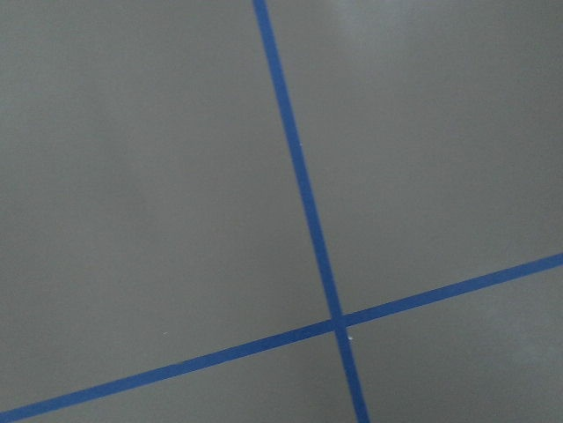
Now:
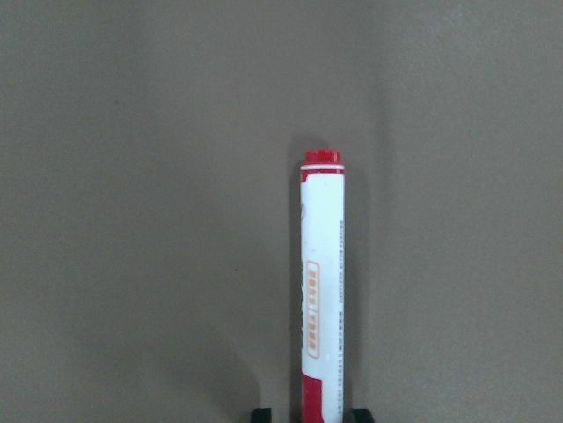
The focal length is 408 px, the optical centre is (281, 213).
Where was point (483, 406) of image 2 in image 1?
out of view
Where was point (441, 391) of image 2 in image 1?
out of view
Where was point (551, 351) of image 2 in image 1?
out of view
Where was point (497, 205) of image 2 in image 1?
out of view
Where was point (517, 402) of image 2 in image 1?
out of view
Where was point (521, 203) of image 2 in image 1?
out of view
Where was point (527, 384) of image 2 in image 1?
out of view
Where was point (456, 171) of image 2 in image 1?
out of view
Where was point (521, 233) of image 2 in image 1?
out of view
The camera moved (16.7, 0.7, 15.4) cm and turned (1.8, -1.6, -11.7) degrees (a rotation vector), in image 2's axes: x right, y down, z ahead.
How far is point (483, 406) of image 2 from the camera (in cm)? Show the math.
Match in image 1: out of view, so can't triangulate
Estimated depth ≈ 15.3 cm
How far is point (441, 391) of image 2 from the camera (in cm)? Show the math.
Match in image 1: out of view, so can't triangulate
Estimated depth ≈ 15.3 cm
